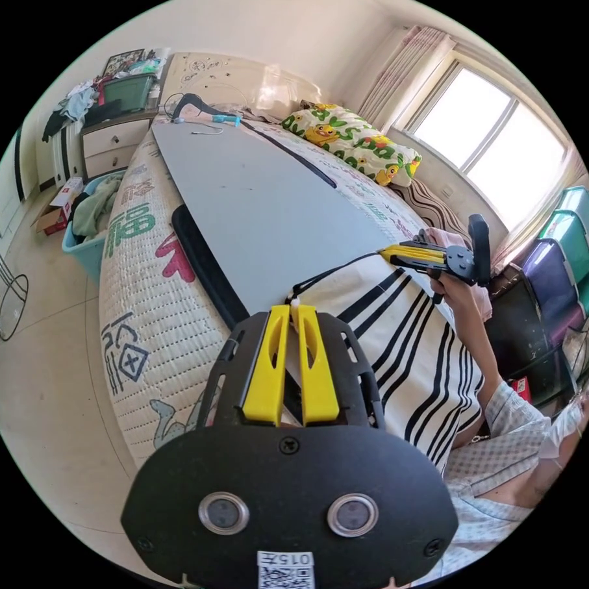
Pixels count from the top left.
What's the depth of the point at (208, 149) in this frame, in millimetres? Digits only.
499
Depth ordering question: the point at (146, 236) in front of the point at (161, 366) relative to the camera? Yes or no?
no
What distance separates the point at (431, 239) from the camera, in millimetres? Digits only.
668
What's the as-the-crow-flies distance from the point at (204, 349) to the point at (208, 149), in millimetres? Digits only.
709
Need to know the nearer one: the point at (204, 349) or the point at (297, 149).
point at (204, 349)
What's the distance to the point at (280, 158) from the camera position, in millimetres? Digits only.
670
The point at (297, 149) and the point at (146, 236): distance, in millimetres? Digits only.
1182
